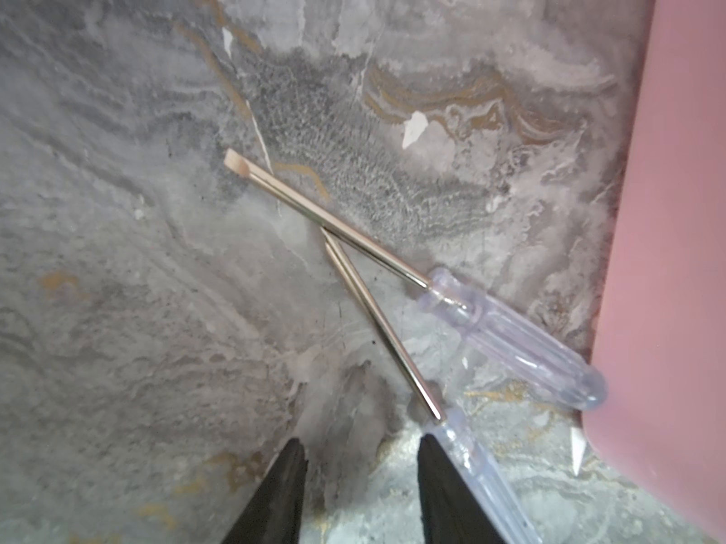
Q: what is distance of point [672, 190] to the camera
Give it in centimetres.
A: Approximately 10.2 centimeters.
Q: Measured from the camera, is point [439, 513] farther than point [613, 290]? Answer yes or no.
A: No.
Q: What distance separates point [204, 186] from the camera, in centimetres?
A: Approximately 9.2 centimeters.
